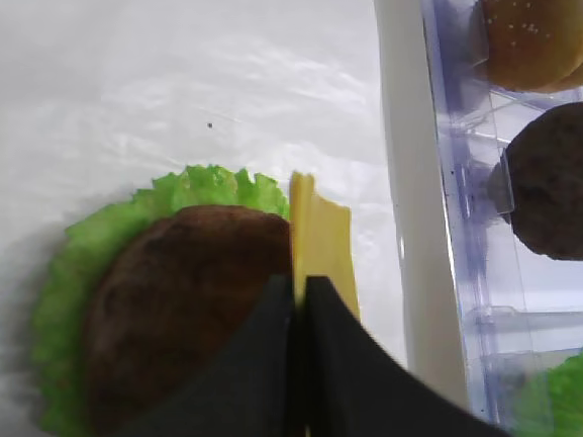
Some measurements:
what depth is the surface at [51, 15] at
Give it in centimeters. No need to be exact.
19cm
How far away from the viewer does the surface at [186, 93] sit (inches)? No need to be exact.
8in
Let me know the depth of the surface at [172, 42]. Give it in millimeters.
214mm
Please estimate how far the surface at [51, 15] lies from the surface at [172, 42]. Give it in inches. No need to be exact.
2in
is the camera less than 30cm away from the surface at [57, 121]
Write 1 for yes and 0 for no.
1
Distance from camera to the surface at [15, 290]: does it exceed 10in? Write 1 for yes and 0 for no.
0
